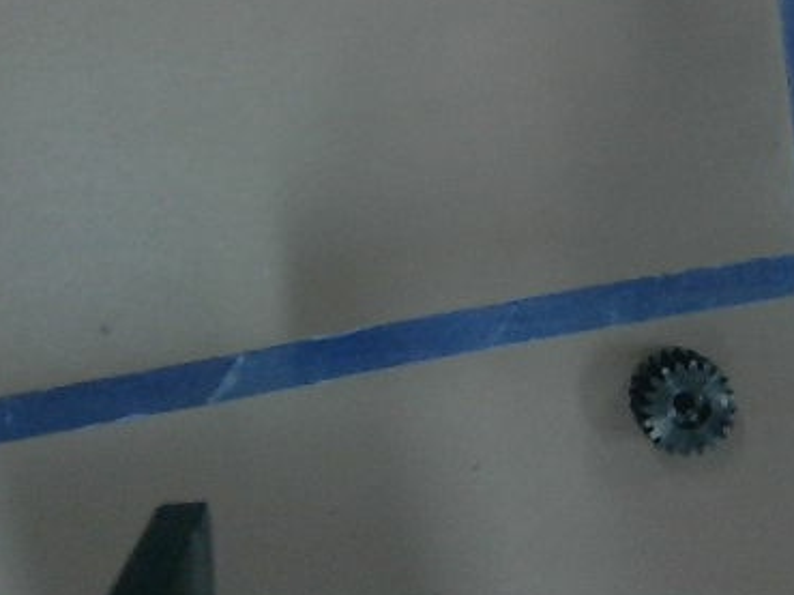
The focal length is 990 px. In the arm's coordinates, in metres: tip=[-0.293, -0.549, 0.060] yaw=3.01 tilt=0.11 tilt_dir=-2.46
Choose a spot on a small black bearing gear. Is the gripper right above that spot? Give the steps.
Small black bearing gear: at (679, 389)
Going straight down, the gripper lands at: (465, 409)
Offset right in the picture ≈ 0.047 m
Offset up in the picture ≈ 0.004 m
Picture right, in the arm's axes = (cos(yaw), sin(yaw)) = (cos(3.01), sin(3.01)) = (-0.991, 0.131)
Picture up, in the arm's axes = (-sin(yaw), cos(yaw)) = (-0.131, -0.991)
Move = offset right * picture right + offset up * picture up = 0.047 * (-0.991, 0.131) + 0.004 * (-0.131, -0.991) = (-0.047, 0.002) m
Target = tip + move = (-0.293, -0.549) + (-0.047, 0.002) = (-0.340, -0.547) m
Distance to move = sqrt((-0.047)^2 + 0.002^2) = 0.047 m
Lined up (within 0.02 m)? 0.047 >= 0.02, so no
